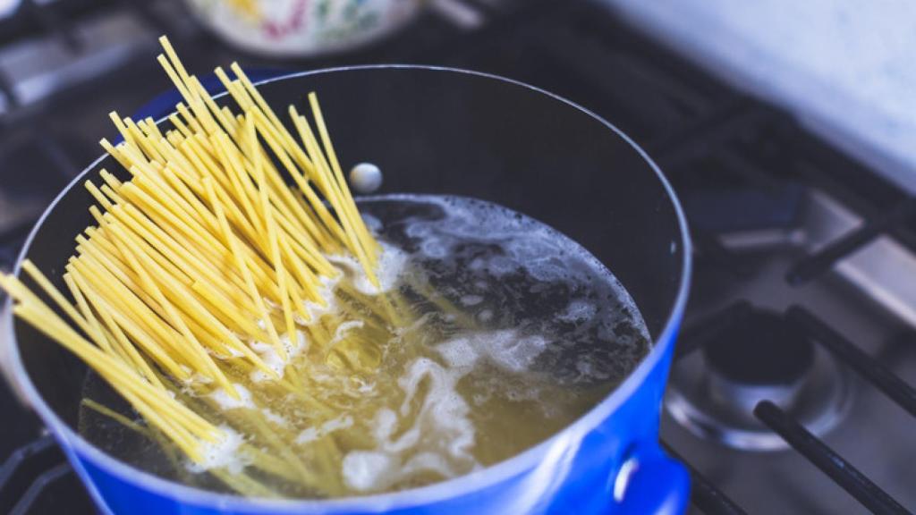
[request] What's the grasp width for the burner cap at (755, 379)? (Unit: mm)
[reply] 91 millimeters
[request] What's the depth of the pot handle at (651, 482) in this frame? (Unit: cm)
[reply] 53.7 centimeters
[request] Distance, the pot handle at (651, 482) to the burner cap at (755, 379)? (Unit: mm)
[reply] 185 millimeters
